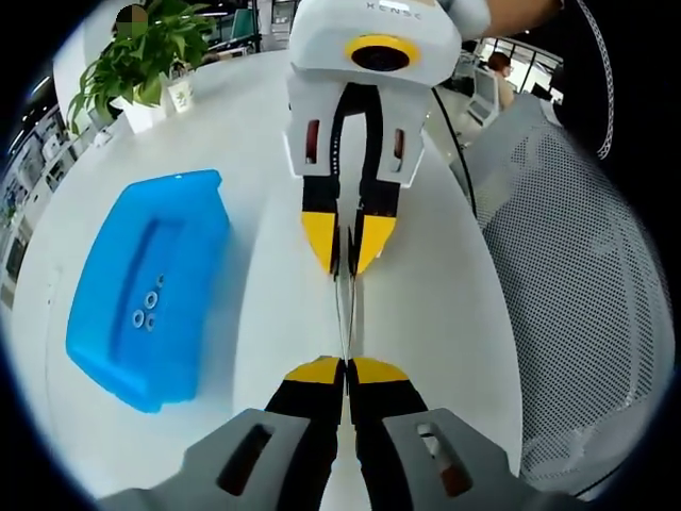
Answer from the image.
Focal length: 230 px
1. the depth at the surface at (515, 237) in inches?
That's 7.5 in.
2. Seen from the camera, which is farther off, the surface at (470, 193) or the surface at (460, 381)?
The surface at (470, 193) is further away.
3. Could you estimate how far the surface at (419, 124) is from the camera in inches?
Somewhere near 4.4 in.
4. What is the distance between the camera and the surface at (228, 148) in inches?
9.7 in.
5. Give me the depth of the surface at (279, 158). (in inches)
Estimated at 9.3 in.
